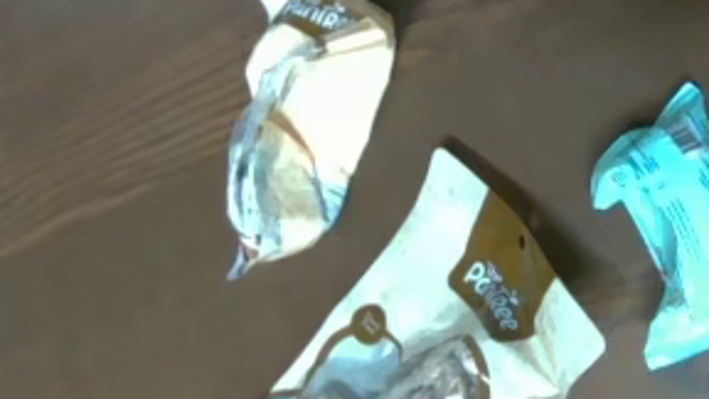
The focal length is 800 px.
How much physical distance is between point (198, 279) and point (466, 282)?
0.641 feet

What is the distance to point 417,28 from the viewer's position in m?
0.482

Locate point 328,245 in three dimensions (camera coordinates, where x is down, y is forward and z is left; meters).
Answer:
(0.028, 0.502, 0.014)

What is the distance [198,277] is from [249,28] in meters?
0.167

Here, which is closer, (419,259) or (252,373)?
(419,259)

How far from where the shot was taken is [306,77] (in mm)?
470

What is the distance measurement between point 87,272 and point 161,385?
103 millimetres

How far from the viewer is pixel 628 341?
15.79 inches

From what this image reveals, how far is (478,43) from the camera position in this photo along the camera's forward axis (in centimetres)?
46.1

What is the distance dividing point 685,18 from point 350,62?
0.187 metres

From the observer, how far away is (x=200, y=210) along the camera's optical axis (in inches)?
21.86

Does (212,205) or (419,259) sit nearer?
(419,259)

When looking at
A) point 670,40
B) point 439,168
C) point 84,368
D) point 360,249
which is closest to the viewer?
point 670,40

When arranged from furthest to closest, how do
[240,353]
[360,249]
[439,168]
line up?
[240,353]
[360,249]
[439,168]

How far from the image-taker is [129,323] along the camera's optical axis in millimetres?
580

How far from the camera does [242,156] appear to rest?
0.465 m

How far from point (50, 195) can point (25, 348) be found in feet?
0.368

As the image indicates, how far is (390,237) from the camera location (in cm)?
48.0

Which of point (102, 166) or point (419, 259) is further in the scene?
point (102, 166)

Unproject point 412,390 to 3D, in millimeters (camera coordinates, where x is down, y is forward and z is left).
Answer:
(103, 433, -32)

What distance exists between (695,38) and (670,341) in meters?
0.159

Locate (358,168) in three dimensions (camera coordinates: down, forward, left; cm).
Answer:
(-1.9, 49.5, -0.4)

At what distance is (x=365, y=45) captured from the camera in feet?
1.511
